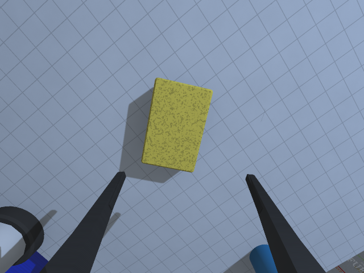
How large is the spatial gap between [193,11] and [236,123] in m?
0.152

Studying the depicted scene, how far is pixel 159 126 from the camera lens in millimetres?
181

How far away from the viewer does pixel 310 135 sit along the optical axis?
0.730 feet

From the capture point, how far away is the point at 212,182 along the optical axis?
0.233m

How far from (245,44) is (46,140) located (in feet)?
0.977

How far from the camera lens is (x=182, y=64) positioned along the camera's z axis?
19.9cm

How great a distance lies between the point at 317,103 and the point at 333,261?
28.0cm

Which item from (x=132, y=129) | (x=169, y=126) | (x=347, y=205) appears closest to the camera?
(x=169, y=126)

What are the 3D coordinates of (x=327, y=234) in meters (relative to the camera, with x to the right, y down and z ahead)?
(0.244, 0.164, 0.256)

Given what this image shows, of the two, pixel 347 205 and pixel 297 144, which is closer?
pixel 297 144

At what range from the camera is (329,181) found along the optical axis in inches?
9.35

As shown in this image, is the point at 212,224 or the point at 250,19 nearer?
the point at 250,19

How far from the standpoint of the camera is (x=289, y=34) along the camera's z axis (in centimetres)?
19.6

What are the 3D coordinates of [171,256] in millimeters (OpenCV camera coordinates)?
(-18, 201, 257)

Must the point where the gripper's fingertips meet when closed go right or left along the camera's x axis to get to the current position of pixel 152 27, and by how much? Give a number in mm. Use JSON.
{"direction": "left", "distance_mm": 39}

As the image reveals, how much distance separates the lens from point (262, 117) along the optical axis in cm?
21.6

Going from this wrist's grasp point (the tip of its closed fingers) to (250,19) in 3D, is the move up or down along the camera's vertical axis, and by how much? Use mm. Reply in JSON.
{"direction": "up", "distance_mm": 175}

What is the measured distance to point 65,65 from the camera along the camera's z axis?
197mm

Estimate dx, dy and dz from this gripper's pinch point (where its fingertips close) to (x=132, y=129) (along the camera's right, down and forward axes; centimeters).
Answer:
(-7.1, -3.8, 10.1)

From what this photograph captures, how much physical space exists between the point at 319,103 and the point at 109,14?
0.983ft

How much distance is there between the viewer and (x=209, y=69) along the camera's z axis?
202mm

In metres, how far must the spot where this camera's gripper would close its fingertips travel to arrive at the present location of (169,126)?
0.080

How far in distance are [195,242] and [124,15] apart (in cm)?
34.2

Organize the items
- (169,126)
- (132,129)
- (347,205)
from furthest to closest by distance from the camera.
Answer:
(347,205) > (132,129) > (169,126)

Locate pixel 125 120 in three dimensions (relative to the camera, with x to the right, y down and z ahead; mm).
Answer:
(-77, -22, 212)

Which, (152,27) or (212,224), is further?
(212,224)

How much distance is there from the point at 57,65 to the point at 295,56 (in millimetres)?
310
